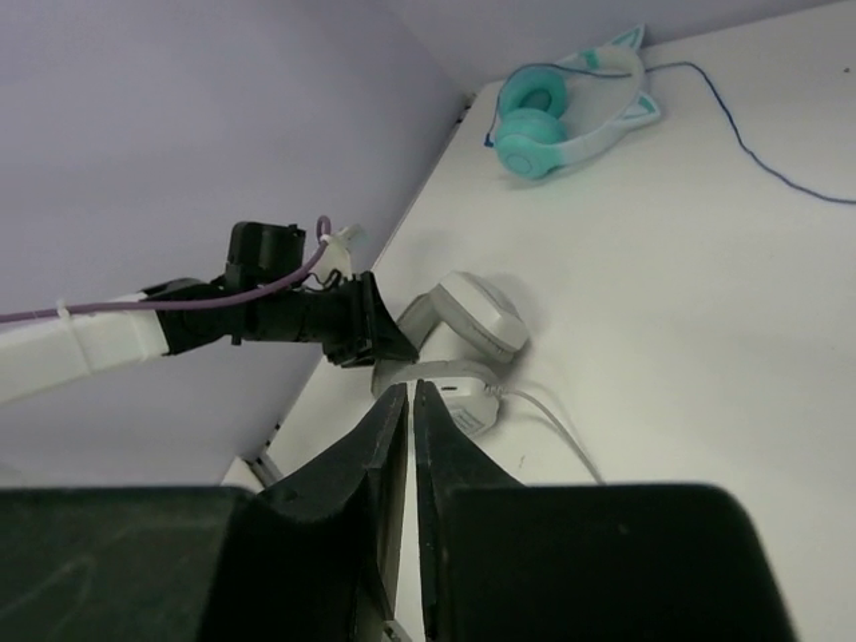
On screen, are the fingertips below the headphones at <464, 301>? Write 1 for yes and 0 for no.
1
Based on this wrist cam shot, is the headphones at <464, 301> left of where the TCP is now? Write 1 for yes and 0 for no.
0
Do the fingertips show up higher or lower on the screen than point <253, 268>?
lower
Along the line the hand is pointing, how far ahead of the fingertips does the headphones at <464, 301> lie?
25.8cm
